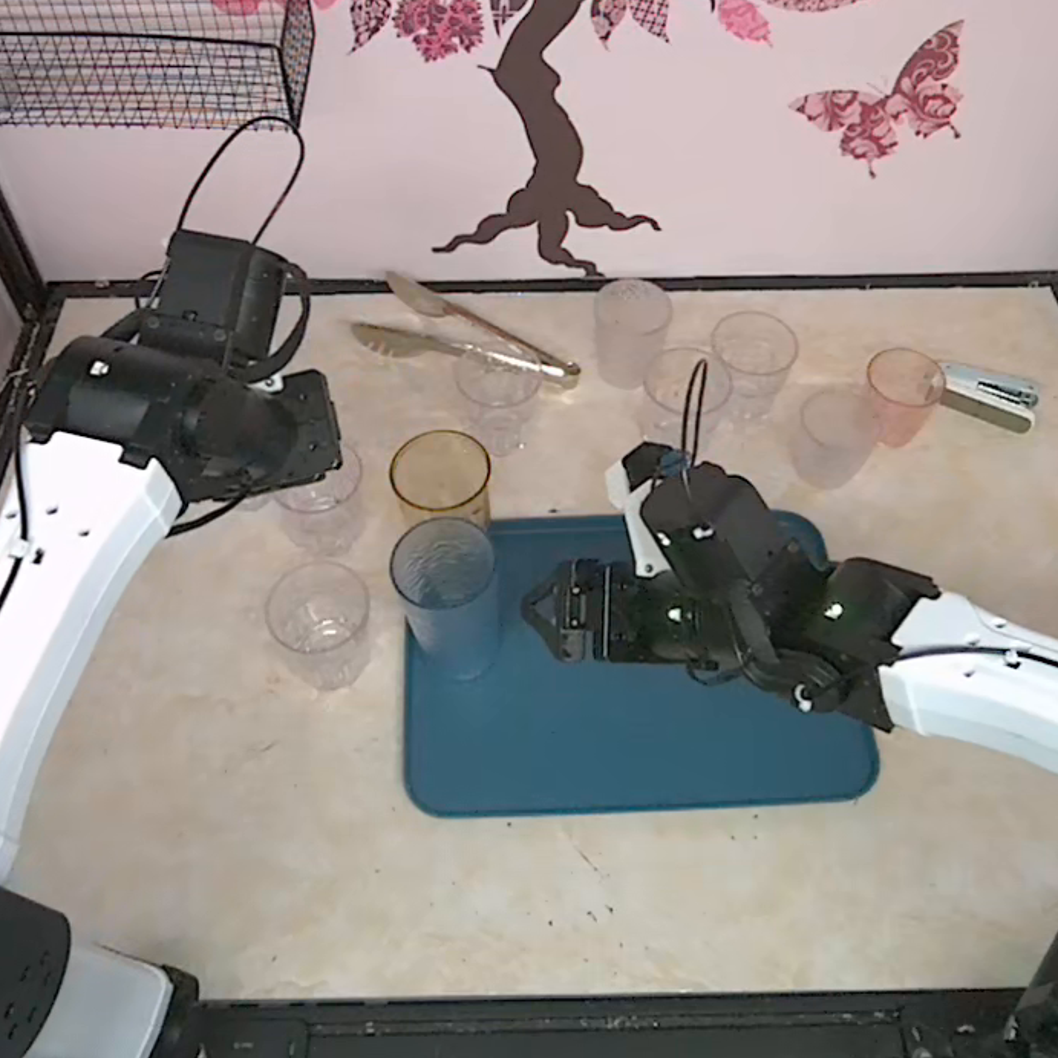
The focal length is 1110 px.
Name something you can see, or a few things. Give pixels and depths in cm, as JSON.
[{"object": "clear glass back tall", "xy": [633, 317], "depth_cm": 111.9}, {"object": "grey blue plastic cup", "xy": [443, 568], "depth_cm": 91.0}, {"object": "amber yellow tall glass", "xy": [435, 470], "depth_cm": 91.9}, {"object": "metal serving tongs", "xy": [398, 342], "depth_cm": 116.9}, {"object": "black wire mesh basket", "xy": [192, 35], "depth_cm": 81.1}, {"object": "clear glass", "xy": [501, 397], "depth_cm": 112.0}]
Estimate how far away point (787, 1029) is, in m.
0.783
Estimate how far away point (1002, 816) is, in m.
0.872
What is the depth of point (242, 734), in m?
0.920
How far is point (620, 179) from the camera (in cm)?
119.4
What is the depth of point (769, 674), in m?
0.622
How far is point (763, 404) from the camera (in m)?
1.094
